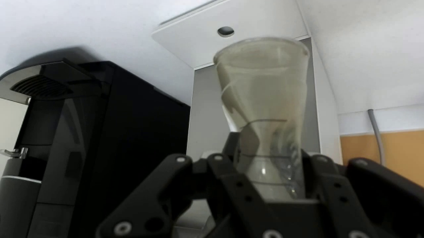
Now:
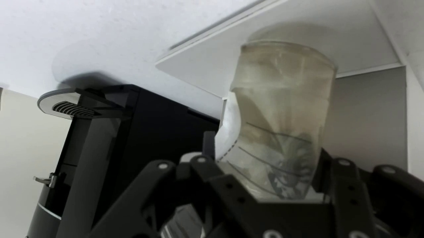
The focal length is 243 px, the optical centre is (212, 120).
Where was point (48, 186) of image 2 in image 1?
[19, 158]
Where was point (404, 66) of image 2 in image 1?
[310, 38]
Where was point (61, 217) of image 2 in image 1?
[41, 181]
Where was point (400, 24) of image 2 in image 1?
[307, 13]
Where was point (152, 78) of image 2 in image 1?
[132, 53]
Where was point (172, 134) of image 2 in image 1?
[142, 107]
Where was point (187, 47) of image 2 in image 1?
[183, 19]
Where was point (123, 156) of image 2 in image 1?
[104, 121]
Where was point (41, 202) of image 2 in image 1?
[12, 173]
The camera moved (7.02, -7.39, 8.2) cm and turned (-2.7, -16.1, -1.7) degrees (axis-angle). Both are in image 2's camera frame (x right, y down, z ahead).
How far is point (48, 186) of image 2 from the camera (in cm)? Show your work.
Match in image 1: (19, 158)
Lens distortion: small
With the camera's turn undone = (19, 158) rotated by (2.7, 16.1, 1.7) degrees = (112, 137)
Shift in x = 112 - 48 = 64 px
Pixels from centre = 112 - 212 = -100 px
Depth = (focal length * move right - pixels from centre * move ahead) / shift = (243 * 7.02 - (-100) * 8.2) / 64 = (1705.86 - (-820)) / 64 = 2525.86 / 64 = 39.5 cm
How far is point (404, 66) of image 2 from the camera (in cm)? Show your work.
Match in image 1: (310, 38)
Lens distortion: small
With the camera's turn undone = (310, 38) rotated by (2.7, 16.1, 1.7) degrees = (409, 13)
Shift in y = 13 - 66 = -53 px
Pixels from centre = 13 - 120 = -107 px
Depth = (focal length * move down - pixels from centre * move ahead) / shift = (243 * (-7.39) - (-107) * 8.2) / (-53) = (-1795.77 - (-877.4)) / (-53) = -918.37 / (-53) = 17.3 cm
